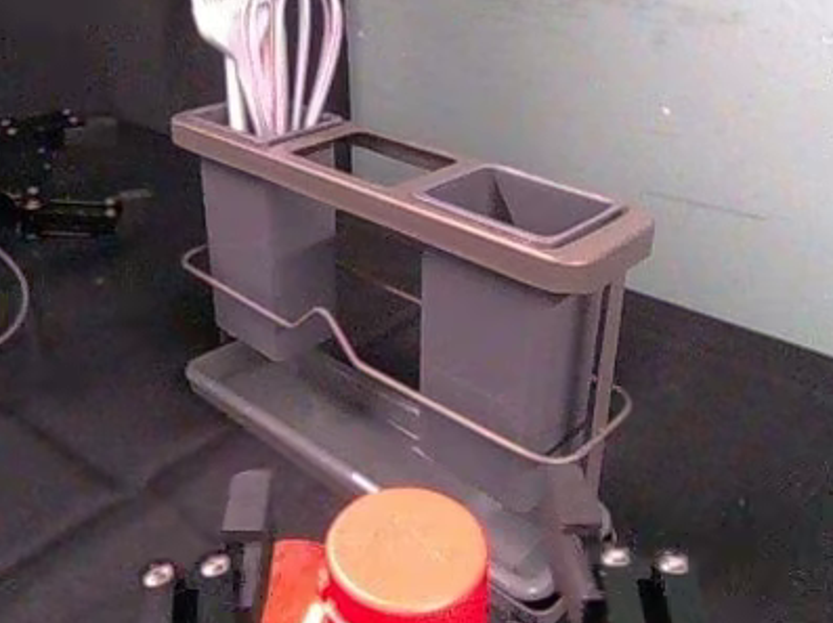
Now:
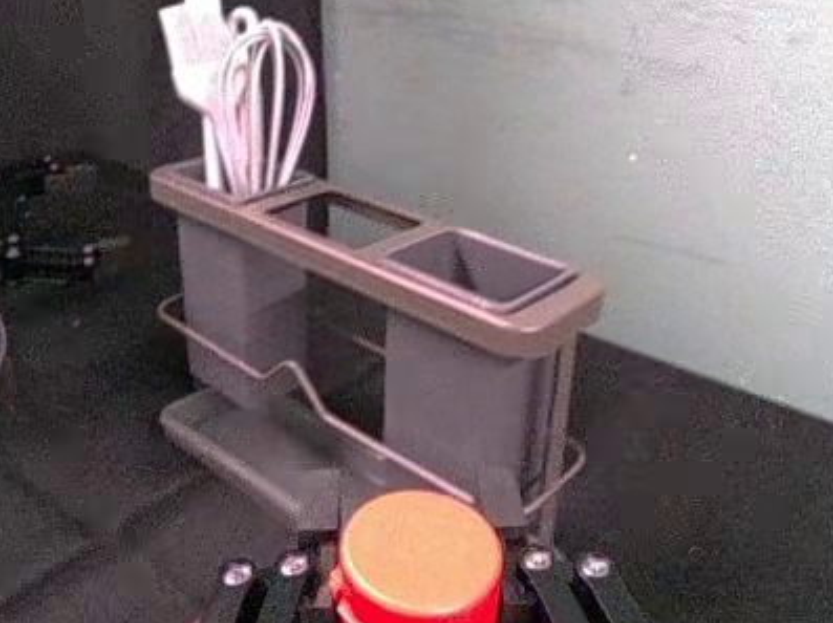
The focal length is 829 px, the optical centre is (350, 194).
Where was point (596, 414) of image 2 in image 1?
[636, 367]
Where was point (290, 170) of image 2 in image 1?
[317, 112]
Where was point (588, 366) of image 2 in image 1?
[630, 318]
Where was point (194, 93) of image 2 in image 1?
[215, 32]
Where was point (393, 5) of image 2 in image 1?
out of view
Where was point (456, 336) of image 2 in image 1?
[497, 274]
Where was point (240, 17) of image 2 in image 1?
out of view
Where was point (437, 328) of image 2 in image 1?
[477, 266]
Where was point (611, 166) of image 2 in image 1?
[644, 121]
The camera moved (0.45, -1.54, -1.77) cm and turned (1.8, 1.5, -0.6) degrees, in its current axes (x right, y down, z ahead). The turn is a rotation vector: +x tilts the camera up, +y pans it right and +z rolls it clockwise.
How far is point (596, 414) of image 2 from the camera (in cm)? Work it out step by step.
Same point in image 1: (636, 367)
Lens distortion: small
Corrected for the turn = (636, 367) rotated by (-1.8, -1.5, 0.6) degrees = (612, 396)
Disparity in y = 396 - 414 = -18 px
Pixels from centre = 396 - 194 = 202 px
Depth = (focal length × move down - pixels from centre × move ahead) / disparity = (829 × (-1.54) - 202 × (-1.77)) / (-18) = (-1276.66 - (-357.54)) / (-18) = -919.12 / (-18) = 51.1 cm
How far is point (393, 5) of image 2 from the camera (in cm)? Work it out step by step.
Same point in image 1: out of view, so can't triangulate
Depth ≈ 99.1 cm
